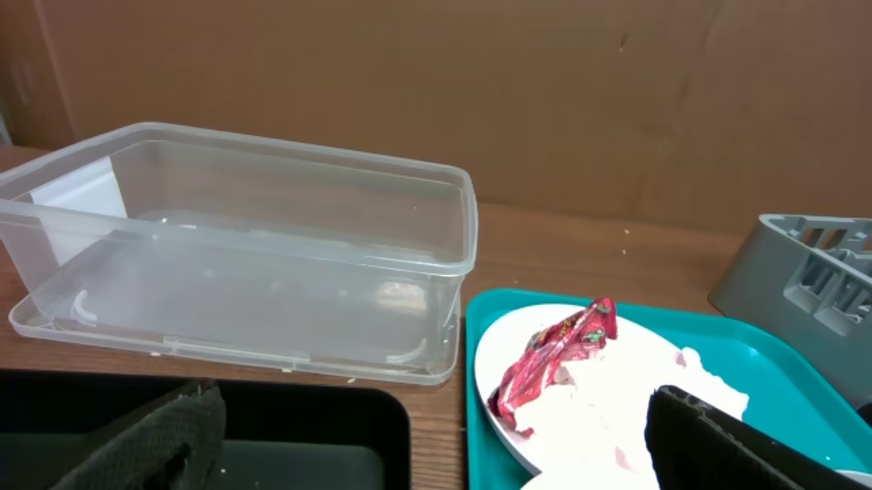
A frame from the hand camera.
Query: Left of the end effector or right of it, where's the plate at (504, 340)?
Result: My answer: right.
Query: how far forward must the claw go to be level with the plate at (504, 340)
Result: 20.9 centimeters forward.
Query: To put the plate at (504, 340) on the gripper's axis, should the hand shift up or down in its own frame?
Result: You'd move down.
